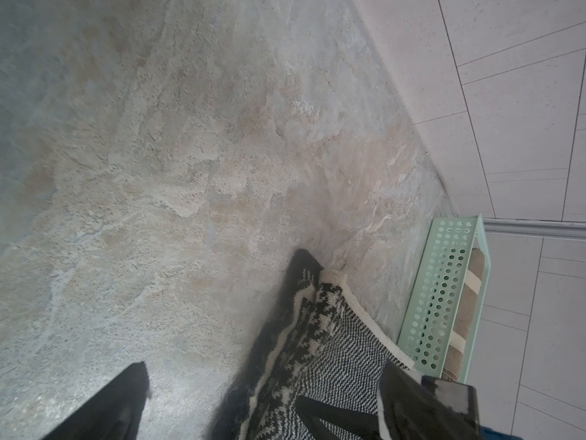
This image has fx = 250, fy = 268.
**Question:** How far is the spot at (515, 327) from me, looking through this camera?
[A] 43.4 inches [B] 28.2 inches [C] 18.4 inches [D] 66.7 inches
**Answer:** B

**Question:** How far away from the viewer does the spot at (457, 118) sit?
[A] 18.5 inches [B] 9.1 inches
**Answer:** A

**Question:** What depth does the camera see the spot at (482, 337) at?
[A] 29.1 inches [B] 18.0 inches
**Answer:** A

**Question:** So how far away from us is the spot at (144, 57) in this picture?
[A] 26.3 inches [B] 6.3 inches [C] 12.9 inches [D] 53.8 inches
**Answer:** B

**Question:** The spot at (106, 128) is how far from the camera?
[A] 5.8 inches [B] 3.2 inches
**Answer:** A

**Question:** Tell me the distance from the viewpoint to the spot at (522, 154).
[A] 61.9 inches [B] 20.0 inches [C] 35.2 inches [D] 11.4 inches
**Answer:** B

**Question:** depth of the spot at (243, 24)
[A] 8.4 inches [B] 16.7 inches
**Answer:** A

